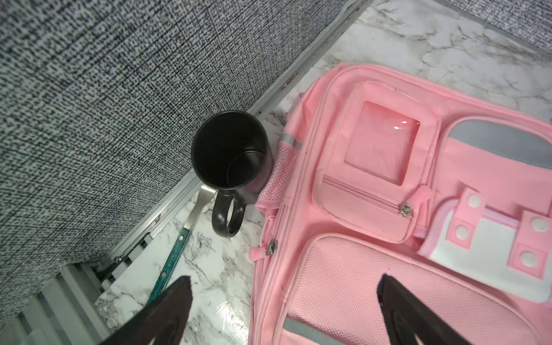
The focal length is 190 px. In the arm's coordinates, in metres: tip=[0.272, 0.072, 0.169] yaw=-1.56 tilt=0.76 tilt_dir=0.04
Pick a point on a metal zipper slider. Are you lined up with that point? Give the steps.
Metal zipper slider: at (270, 247)
Spot straight below the gripper: (282, 261)
Offset right in the picture ~ -0.012 m
Offset up in the picture ~ 0.010 m
Picture right, in the arm's axes = (cos(yaw), sin(yaw)) = (cos(-1.56), sin(-1.56)) = (0.011, -1.000)
Picture up, in the arm's axes = (-sin(yaw), cos(yaw)) = (1.000, 0.011)
Move = offset right * picture right + offset up * picture up = -0.012 * (0.011, -1.000) + 0.010 * (1.000, 0.011) = (0.010, 0.012) m
Target = tip + move = (0.272, 0.072) + (0.010, 0.012) = (0.282, 0.084) m
Distance to move = sqrt(0.010**2 + 0.012**2) = 0.016 m
Lined up (within 0.02 m)? 0.016 < 0.02, so yes
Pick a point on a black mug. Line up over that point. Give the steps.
Black mug: at (229, 152)
Spot straight below the gripper: (282, 261)
Offset right in the picture ~ -0.069 m
Offset up in the picture ~ 0.120 m
Picture right, in the arm's axes = (cos(yaw), sin(yaw)) = (cos(-1.56), sin(-1.56)) = (0.011, -1.000)
Picture up, in the arm's axes = (-sin(yaw), cos(yaw)) = (1.000, 0.011)
Move = offset right * picture right + offset up * picture up = -0.069 * (0.011, -1.000) + 0.120 * (1.000, 0.011) = (0.119, 0.070) m
Target = tip + move = (0.272, 0.072) + (0.119, 0.070) = (0.391, 0.142) m
Distance to move = sqrt(0.119**2 + 0.070**2) = 0.138 m
Lined up to begin with (within 0.02 m)? 0.138 >= 0.02, so no
